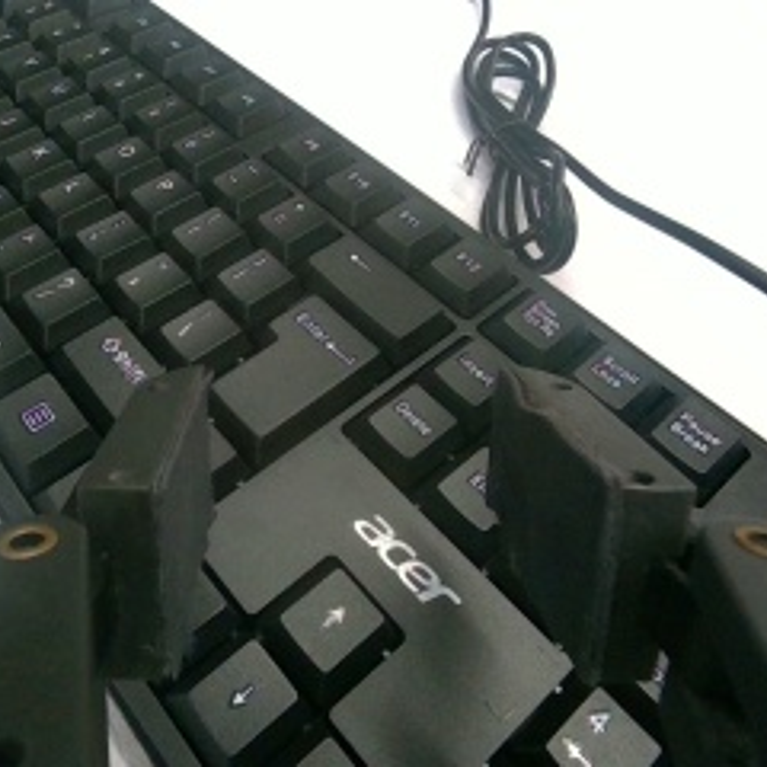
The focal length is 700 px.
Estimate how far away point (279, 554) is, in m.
0.127
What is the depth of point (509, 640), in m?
0.119
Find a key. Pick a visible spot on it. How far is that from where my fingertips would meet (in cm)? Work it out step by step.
Where the fingertips would meet: at (344, 422), depth ≈ 11.2 cm
Key: at (308, 375), depth ≈ 14.5 cm
Ahead = object depth − fingertip depth = 14.5 − 11.2 = 3.3 cm
Right of the fingertips ≈ -0.5 cm
Down from the fingertips ≈ -0.8 cm
Straight-line distance = √(ahead² + right² + down²) = √(3.3² + (-0.5)² + (-0.8)²) = 3.4 cm
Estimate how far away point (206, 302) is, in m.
0.155
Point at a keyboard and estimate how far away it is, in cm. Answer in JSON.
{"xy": [103, 222], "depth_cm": 17.0}
